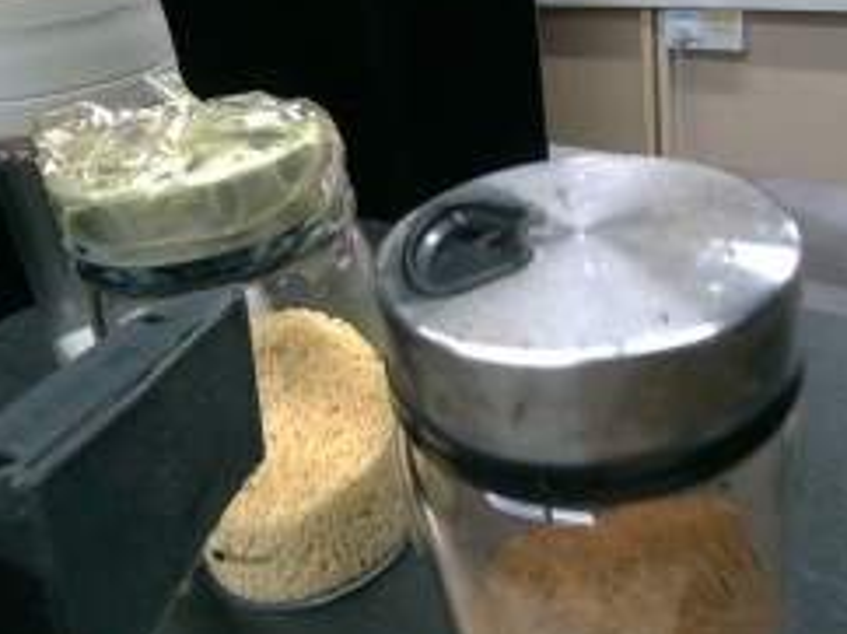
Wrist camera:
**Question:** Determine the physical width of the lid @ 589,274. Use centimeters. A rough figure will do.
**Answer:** 5 cm

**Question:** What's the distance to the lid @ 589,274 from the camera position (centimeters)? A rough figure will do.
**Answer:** 9 cm

